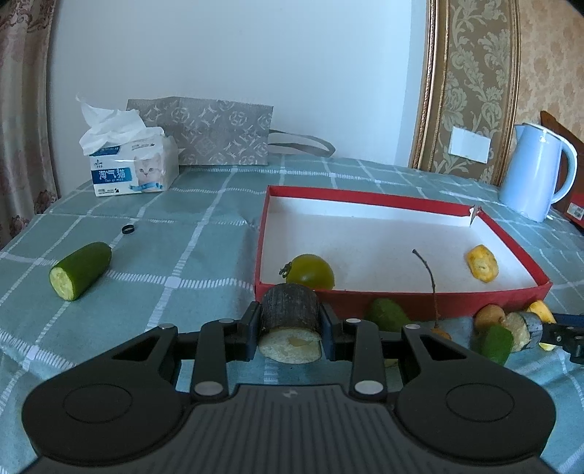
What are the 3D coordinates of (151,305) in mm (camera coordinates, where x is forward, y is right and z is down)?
(189, -107, 48)

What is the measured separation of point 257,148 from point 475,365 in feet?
1.59

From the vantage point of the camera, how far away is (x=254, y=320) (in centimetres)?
11.4

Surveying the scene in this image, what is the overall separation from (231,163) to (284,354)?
0.42 m

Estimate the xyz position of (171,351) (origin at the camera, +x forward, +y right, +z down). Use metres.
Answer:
(0.080, -0.039, 0.036)

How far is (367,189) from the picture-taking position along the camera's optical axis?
45.2 cm

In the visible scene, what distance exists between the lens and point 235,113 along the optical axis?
452mm

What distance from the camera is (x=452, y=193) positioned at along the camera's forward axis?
1.656ft

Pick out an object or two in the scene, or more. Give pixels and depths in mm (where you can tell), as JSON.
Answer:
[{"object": "green tomato", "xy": [310, 272], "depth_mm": 193}, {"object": "small black ring", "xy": [128, 229]}, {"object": "tissue box", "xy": [133, 170], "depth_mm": 343}]

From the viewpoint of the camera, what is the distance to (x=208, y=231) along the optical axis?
0.29 meters

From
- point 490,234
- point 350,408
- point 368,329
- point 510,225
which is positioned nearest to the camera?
point 350,408

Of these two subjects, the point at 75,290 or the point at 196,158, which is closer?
the point at 75,290

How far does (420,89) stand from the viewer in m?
0.61

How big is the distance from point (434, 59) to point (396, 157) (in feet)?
1.12

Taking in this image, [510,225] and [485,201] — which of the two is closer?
[510,225]

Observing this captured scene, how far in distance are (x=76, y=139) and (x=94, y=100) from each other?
6.37 inches

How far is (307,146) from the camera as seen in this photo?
1.974 feet

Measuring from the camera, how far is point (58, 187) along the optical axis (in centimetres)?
75.6
